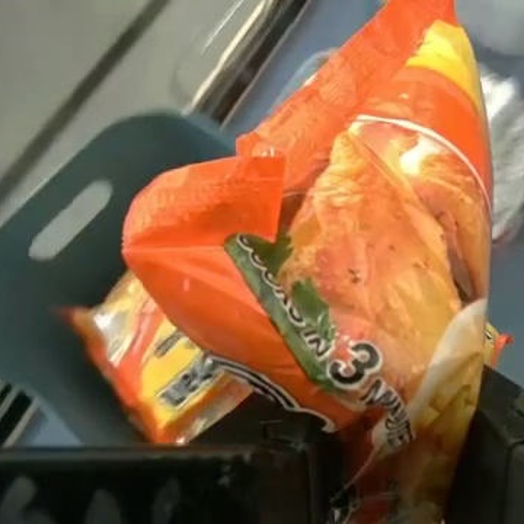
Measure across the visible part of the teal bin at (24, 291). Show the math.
Actual size ≈ 16.8 cm
Edges: (33, 396), (120, 121)
Size in the image = sqrt((120 - 33)^2 + (396 - 121)^2) = 288 px
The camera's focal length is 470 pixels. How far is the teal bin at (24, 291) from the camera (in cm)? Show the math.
Depth = focal length * actual size / size in the image = 470 * 16.8 / 288 = 27.4 cm
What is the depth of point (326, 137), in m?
0.08
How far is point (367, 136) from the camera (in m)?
0.08
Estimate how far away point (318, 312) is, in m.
0.07
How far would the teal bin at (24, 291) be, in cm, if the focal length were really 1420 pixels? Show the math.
Depth = focal length * actual size / size in the image = 1420 * 16.8 / 288 = 82.8 cm
